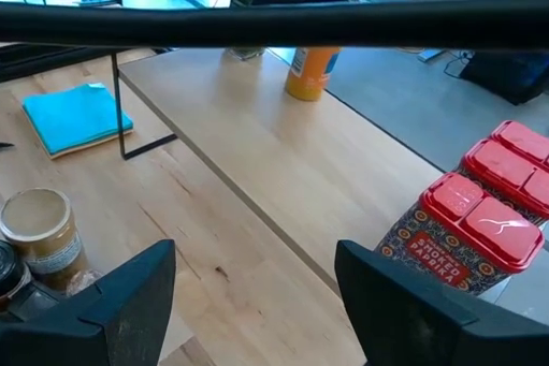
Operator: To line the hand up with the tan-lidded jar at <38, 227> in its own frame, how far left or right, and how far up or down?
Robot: 17.0 cm to the left; 7.4 cm down
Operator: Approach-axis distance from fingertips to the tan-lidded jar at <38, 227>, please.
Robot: 17.1 cm
